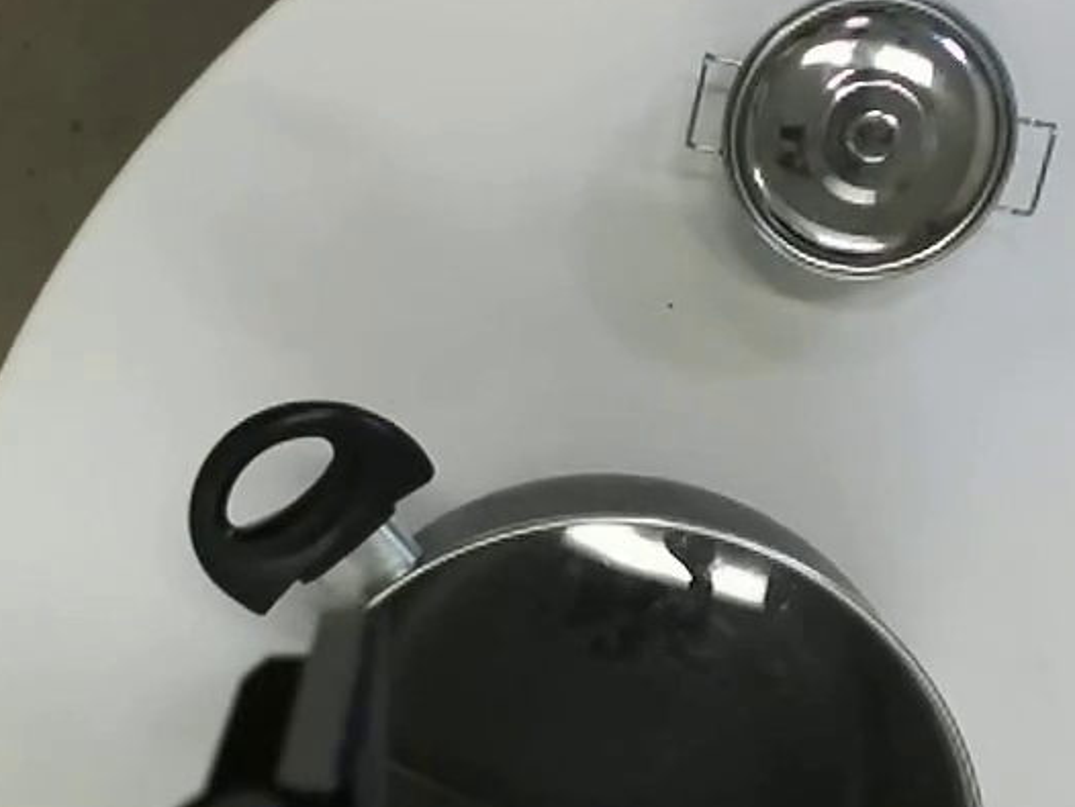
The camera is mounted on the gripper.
How far away does the lid located at (x=867, y=144) sit from the point where this was shot, in inches? Roughly is fine.
21in.
How far away does the pot located at (x=667, y=742) sit from the point where this was shot, in inches? Roughly is fine.
20in.
Teleop here, how wide is the lid located at (x=867, y=144) so I can set the jaws, in inches? Roughly is fine.
4in.
